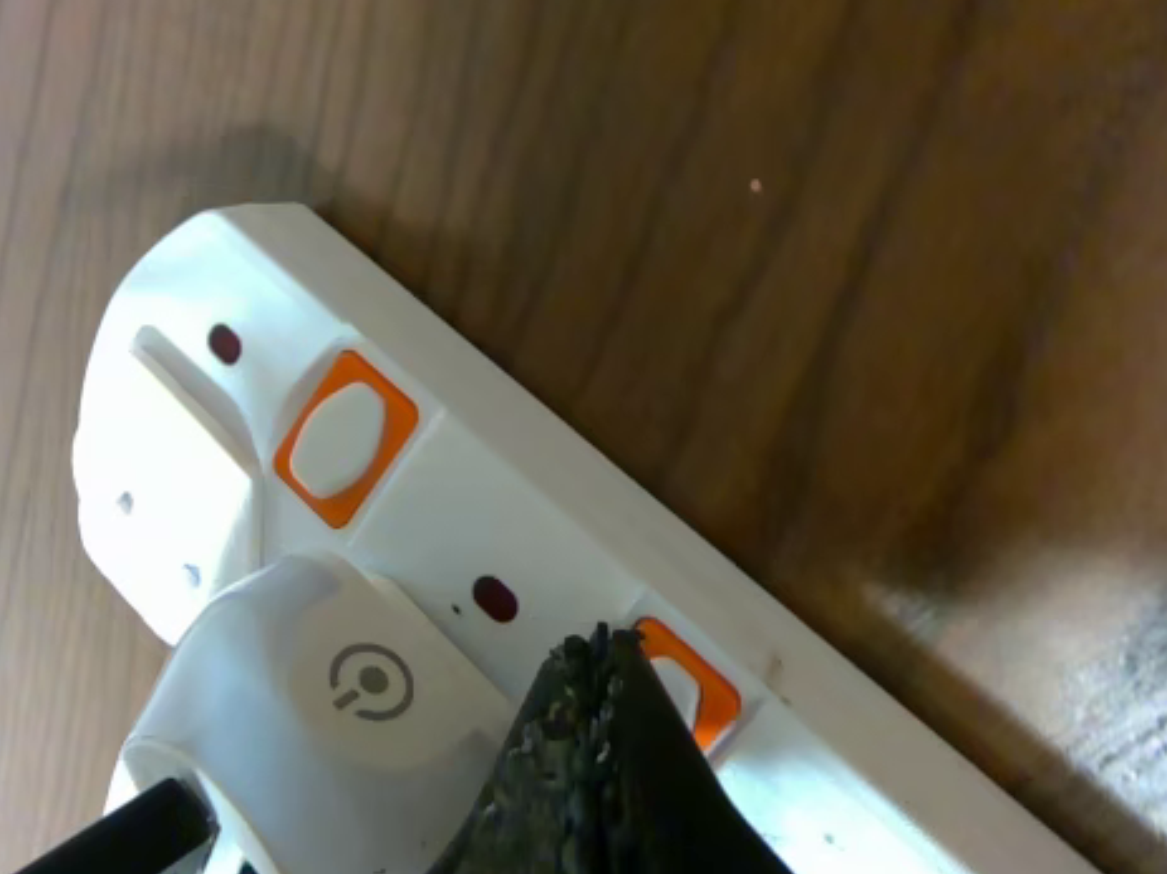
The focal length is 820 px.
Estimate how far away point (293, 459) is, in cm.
11.7
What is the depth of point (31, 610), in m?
0.238
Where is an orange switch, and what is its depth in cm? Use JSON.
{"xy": [729, 701], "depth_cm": 9.7}
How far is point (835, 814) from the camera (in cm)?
9.2
